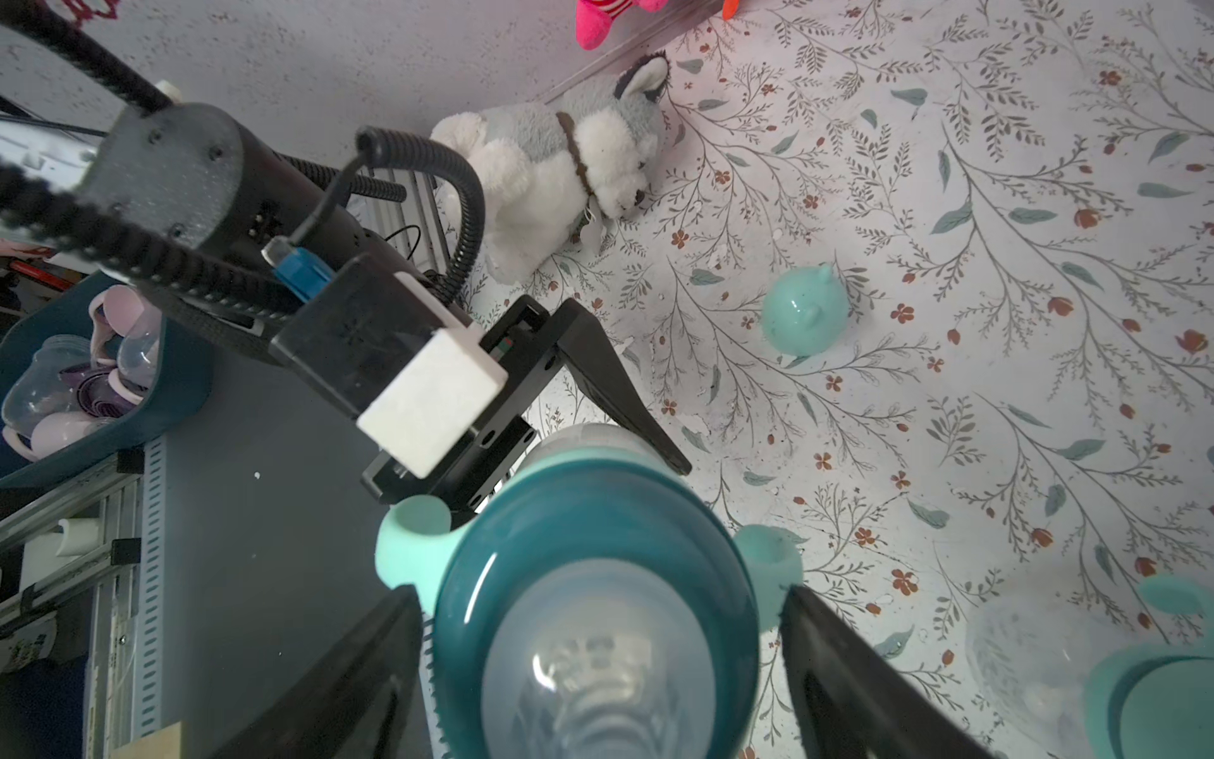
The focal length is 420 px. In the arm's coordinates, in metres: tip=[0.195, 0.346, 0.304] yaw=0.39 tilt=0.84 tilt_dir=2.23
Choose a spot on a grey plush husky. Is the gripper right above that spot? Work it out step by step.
Grey plush husky: pixel (558, 159)
Spot straight below the gripper: (699, 554)
Error right in the image ≈ -0.100 m
Error up in the image ≈ 0.317 m
Image right, in the arm's axes = (cos(yaw), sin(yaw)) = (cos(0.39), sin(0.39)) = (0.925, 0.380)
Image up, in the arm's axes = (-sin(yaw), cos(yaw)) = (-0.380, 0.925)
Move = error right · image right + error up · image up = -0.100 · (0.925, 0.380) + 0.317 · (-0.380, 0.925) = (-0.213, 0.255) m
New position = tip + move = (0.195, 0.346) + (-0.213, 0.255) = (-0.018, 0.601) m
Distance to move = √((-0.213)² + 0.255²) = 0.332 m
Lined up (within 0.02 m)? 0.332 ≥ 0.02, so no
